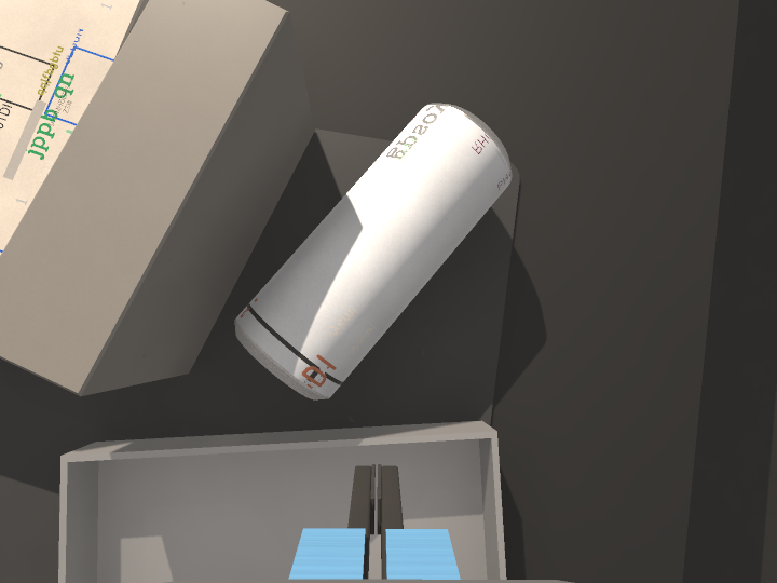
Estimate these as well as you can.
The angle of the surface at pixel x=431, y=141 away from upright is 68 degrees.
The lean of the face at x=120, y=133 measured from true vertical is 90 degrees.
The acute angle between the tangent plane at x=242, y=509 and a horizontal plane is 0 degrees.
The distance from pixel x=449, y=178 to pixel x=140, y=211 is 11.3 cm.
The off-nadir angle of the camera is 6 degrees.
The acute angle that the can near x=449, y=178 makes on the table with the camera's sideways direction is 50 degrees.
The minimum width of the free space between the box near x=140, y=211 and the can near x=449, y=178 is 1.5 cm.
